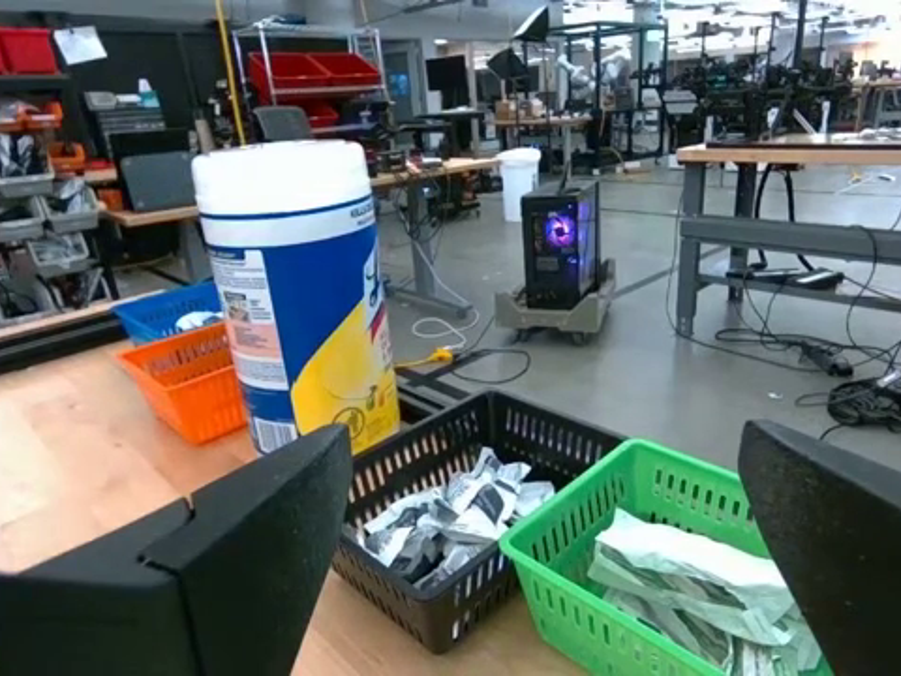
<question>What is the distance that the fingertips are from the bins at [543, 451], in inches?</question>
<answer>10.7</answer>
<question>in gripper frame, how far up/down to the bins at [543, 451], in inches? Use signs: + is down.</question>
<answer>5.5</answer>
